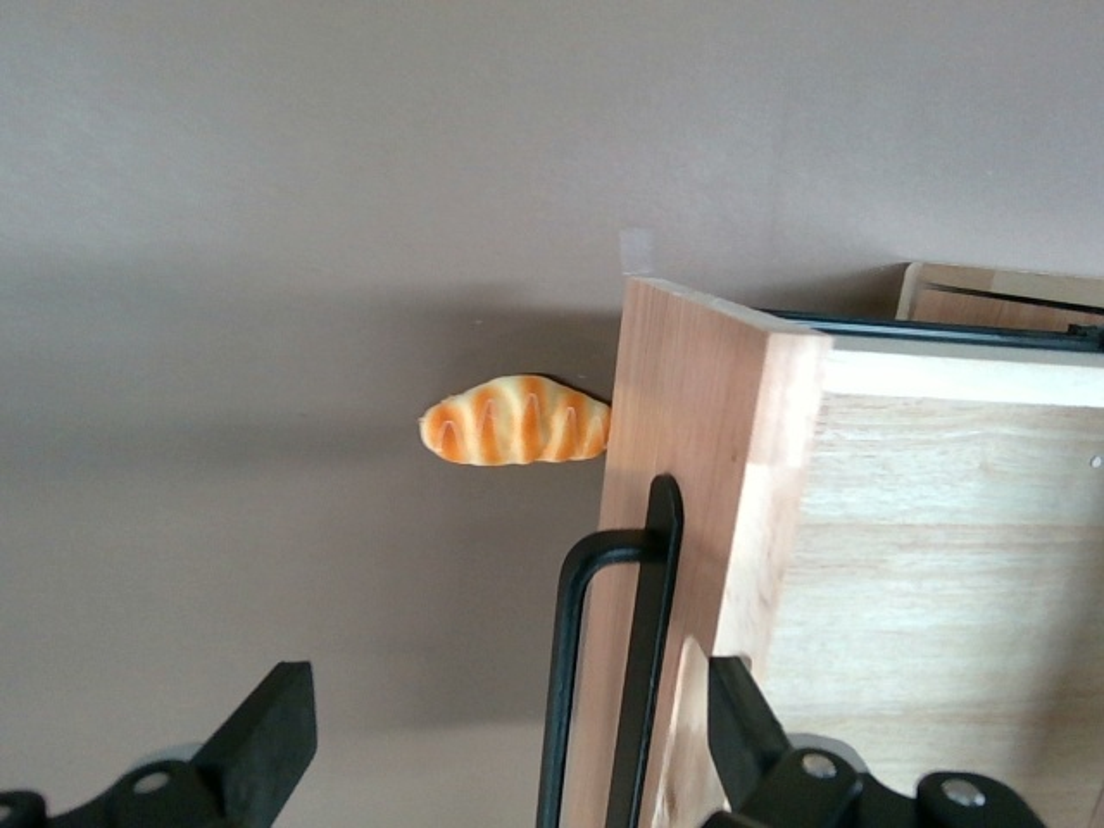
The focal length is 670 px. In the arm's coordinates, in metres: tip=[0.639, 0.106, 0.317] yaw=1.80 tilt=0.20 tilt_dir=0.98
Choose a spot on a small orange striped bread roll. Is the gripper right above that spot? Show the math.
Small orange striped bread roll: pixel (513, 423)
Spot straight below the gripper: (474, 360)
Error right in the picture ≈ 0.023 m
Error up in the picture ≈ -0.035 m
Picture right, in the arm's axes = (cos(yaw), sin(yaw)) = (cos(1.80), sin(1.80)) = (-0.227, 0.974)
Picture up, in the arm's axes = (-sin(yaw), cos(yaw)) = (-0.974, -0.227)
Move = error right * picture right + error up * picture up = 0.023 * (-0.227, 0.974) + (-0.035) * (-0.974, -0.227) = (0.029, 0.030) m
New position = tip + move = (0.639, 0.106) + (0.029, 0.030) = (0.668, 0.136) m
Length of the move = sqrt(0.029^2 + 0.030^2) = 0.042 m
Lined up (within 0.02 m)? 0.042 >= 0.02, so no
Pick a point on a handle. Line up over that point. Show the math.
Handle: pixel (647, 656)
Spot straight below the gripper: (474, 360)
Error right in the picture ≈ 0.048 m
Error up in the picture ≈ -0.042 m
Picture right, in the arm's axes = (cos(yaw), sin(yaw)) = (cos(1.80), sin(1.80)) = (-0.227, 0.974)
Picture up, in the arm's axes = (-sin(yaw), cos(yaw)) = (-0.974, -0.227)
Move = error right * picture right + error up * picture up = 0.048 * (-0.227, 0.974) + (-0.042) * (-0.974, -0.227) = (0.030, 0.056) m
New position = tip + move = (0.639, 0.106) + (0.030, 0.056) = (0.669, 0.162) m
Length of the move = sqrt(0.030^2 + 0.056^2) = 0.064 m
Already lined up (within 0.02 m)? 0.064 >= 0.02, so no
